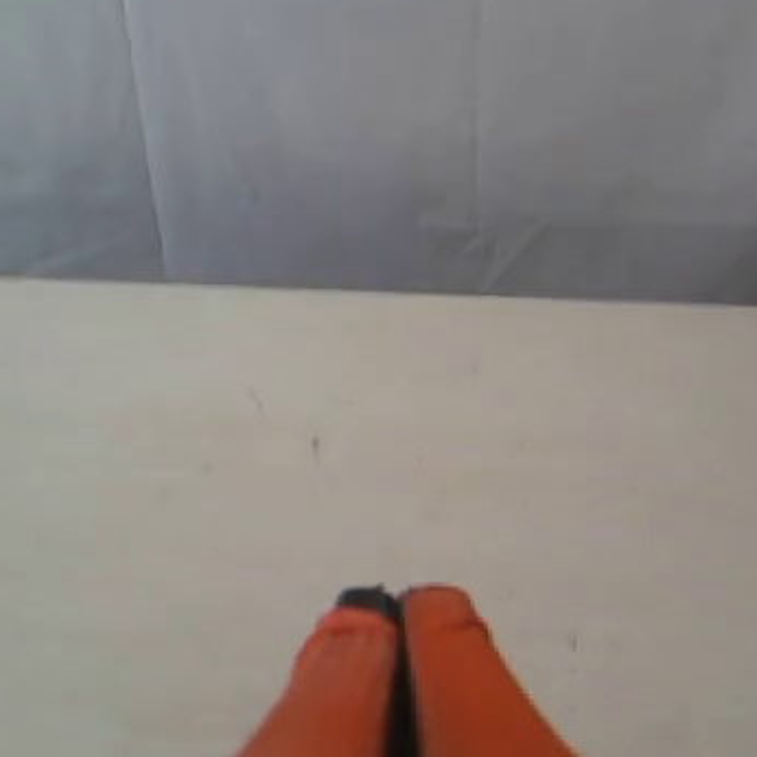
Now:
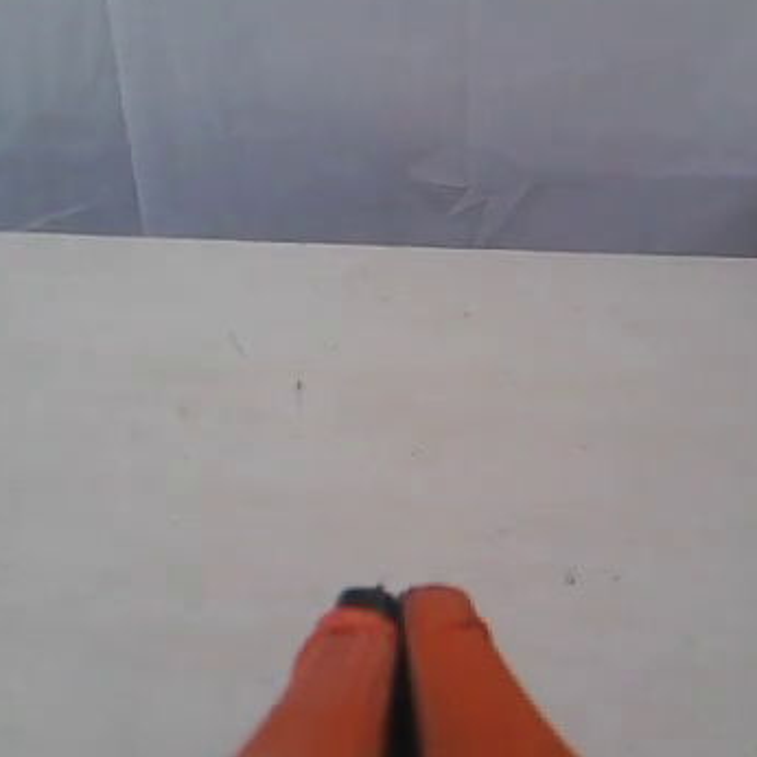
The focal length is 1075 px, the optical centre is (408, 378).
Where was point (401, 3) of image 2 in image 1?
[414, 58]
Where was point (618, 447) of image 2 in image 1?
[618, 508]
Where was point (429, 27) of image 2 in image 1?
[441, 81]
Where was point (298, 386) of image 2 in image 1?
[315, 443]
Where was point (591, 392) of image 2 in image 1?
[594, 451]
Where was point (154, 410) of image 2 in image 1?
[178, 467]
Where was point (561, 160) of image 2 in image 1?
[568, 207]
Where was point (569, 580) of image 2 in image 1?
[570, 645]
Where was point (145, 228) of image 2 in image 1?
[166, 268]
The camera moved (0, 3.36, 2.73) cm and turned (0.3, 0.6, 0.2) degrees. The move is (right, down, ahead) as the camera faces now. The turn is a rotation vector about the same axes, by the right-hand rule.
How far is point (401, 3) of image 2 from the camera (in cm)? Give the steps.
Match in image 1: (414, 58)
Lens distortion: small
With the camera's turn undone = (414, 58) rotated by (-0.3, -0.6, -0.2) degrees = (402, 64)
Disparity in y = 64 - 3 = 61 px
Pixels from centre = 64 - 378 = -314 px
Depth = (focal length * move down - pixels from centre * move ahead) / disparity = (1075 * 3.36 - (-314) * 2.73) / 61 = (3612 - (-857.22)) / 61 = 4469.22 / 61 = 73.3 cm
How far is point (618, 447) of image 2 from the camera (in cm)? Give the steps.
Match in image 1: (618, 508)
Lens distortion: small
With the camera's turn undone = (618, 508) rotated by (-0.3, -0.6, -0.2) degrees = (607, 513)
Disparity in y = 513 - 447 = 66 px
Pixels from centre = 513 - 378 = 135 px
Depth = (focal length * move down - pixels from centre * move ahead) / disparity = (1075 * 3.36 - 135 * 2.73) / 66 = (3612 - 368.55) / 66 = 3243.45 / 66 = 49.1 cm
